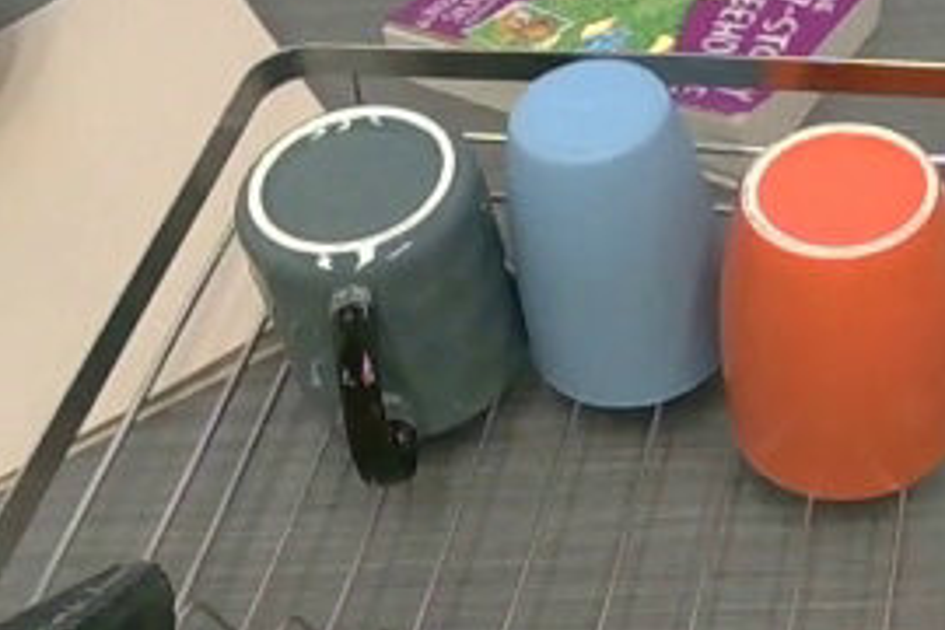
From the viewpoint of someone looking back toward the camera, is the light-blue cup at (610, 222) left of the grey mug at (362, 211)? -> yes
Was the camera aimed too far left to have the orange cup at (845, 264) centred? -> yes
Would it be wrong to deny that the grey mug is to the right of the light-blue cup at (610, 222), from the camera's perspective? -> no
